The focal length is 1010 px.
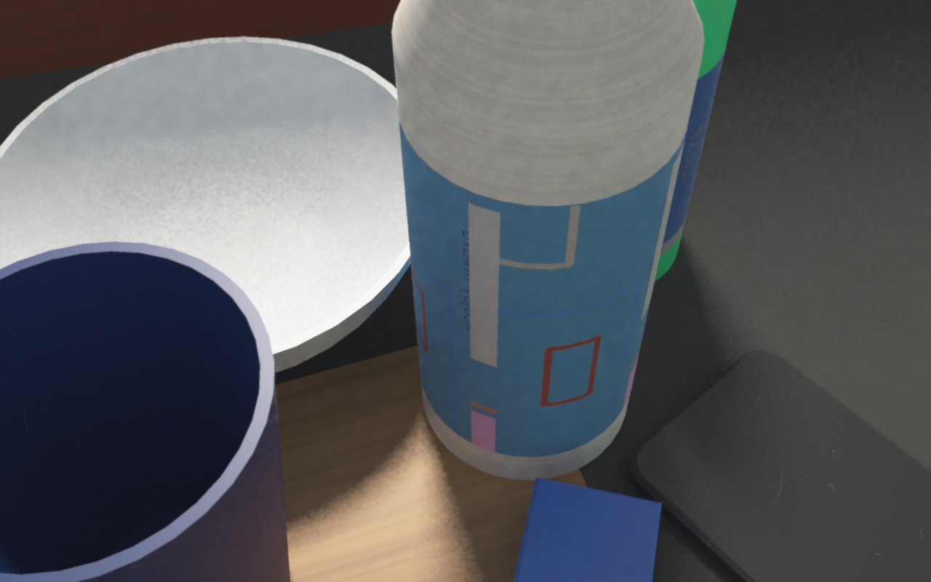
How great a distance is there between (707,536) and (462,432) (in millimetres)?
80

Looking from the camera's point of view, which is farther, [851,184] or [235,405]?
[851,184]

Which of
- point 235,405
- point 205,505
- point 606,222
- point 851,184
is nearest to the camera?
point 205,505

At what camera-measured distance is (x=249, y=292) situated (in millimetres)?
366

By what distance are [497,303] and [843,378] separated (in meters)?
0.157

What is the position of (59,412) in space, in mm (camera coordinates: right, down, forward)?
(-107, 32, 266)

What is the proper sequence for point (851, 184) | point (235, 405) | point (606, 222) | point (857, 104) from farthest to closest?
point (857, 104) → point (851, 184) → point (235, 405) → point (606, 222)

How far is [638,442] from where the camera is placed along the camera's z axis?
334 millimetres

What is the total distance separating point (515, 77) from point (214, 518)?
10.6 cm

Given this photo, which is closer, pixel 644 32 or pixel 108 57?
pixel 644 32

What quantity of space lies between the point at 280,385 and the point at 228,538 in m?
0.133

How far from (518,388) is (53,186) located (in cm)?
19.6

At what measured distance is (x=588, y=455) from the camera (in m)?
0.321

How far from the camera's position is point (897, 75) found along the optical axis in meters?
0.446

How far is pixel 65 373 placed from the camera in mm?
260

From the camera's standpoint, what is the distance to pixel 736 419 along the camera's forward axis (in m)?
0.329

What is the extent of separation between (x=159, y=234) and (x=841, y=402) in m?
0.251

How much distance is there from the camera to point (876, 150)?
1.367ft

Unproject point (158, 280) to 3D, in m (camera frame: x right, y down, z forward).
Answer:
(-0.074, -0.003, 0.244)

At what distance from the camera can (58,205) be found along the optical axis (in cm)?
36.6

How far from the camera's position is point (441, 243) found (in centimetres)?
24.8

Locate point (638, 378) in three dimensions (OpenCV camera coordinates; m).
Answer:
(0.060, 0.030, 0.349)

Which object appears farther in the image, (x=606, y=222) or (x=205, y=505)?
(x=606, y=222)
